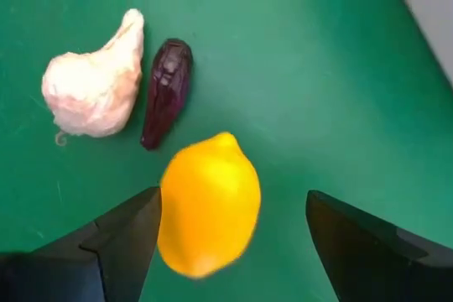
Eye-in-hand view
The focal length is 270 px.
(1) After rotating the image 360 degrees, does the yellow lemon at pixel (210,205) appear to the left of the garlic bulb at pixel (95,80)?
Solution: No.
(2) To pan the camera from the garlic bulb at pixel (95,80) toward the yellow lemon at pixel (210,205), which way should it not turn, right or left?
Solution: Left.
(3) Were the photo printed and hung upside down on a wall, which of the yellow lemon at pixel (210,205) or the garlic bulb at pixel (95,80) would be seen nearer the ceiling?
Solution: The yellow lemon.
